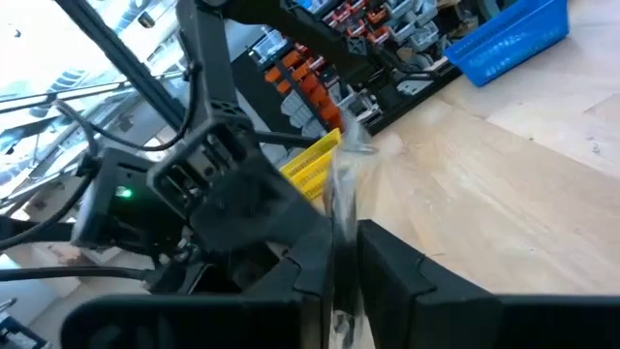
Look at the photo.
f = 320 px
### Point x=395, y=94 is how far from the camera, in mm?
607 millimetres.

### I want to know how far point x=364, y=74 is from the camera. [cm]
57.3 centimetres.

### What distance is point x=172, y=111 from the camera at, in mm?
616 millimetres.

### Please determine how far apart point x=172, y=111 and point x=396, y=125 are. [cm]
43.2 centimetres.

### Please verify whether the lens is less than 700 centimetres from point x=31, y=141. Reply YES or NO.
YES.

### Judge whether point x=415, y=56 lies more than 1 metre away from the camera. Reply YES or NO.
YES.

